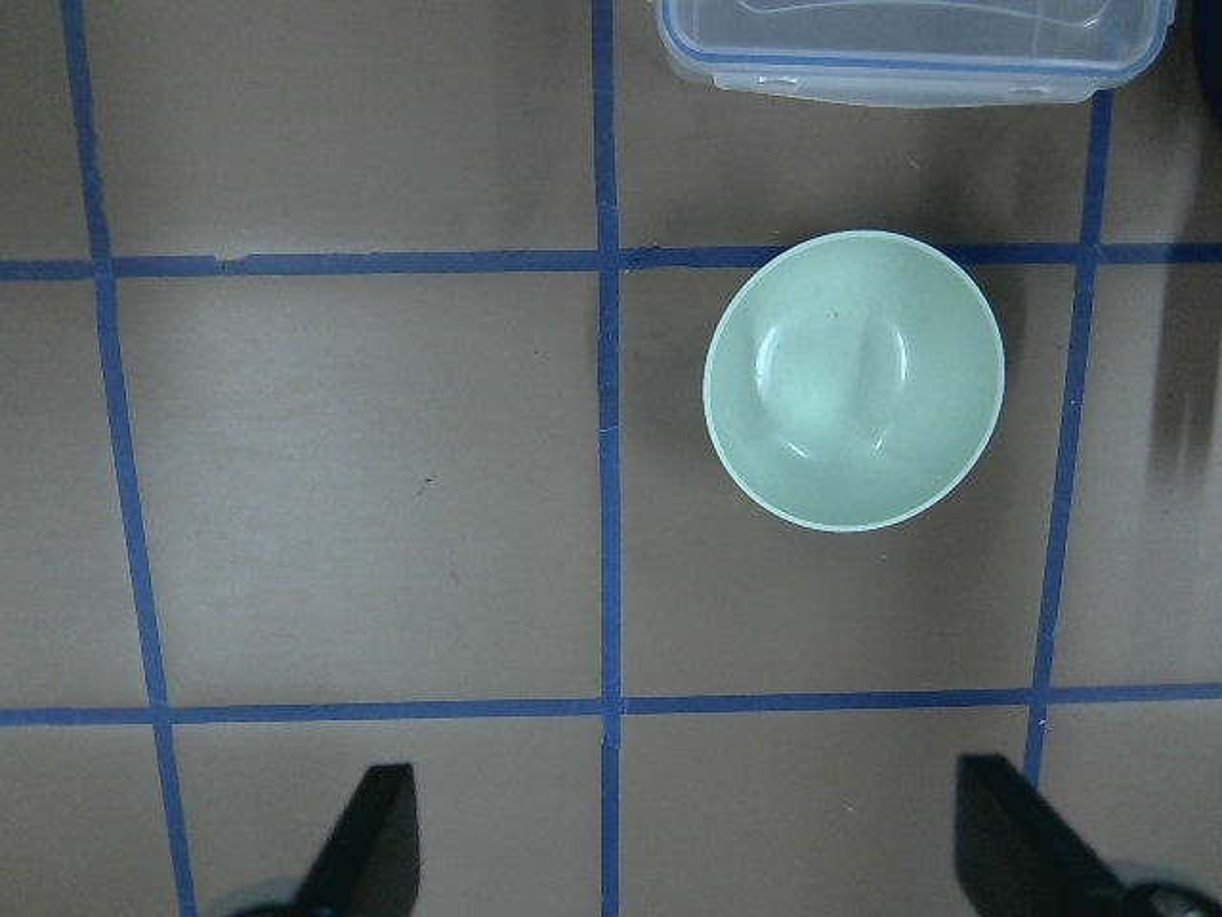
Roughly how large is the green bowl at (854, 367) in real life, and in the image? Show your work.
Actual size ≈ 13.3 cm
Opposite edges: (853, 232), (853, 530)
Size in pixels = 530 - 232 = 298 px
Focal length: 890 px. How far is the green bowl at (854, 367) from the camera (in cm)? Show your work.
Depth = focal length · actual size / size in pixels = 890 · 13.3 / 298 = 39.7 cm
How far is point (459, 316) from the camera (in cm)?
43.4
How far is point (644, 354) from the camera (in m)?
0.441
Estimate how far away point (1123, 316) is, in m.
0.443
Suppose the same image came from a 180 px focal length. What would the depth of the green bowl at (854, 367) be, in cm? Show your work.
Depth = focal length · actual size / size in pixels = 180 · 13.3 / 298 = 8.0 cm
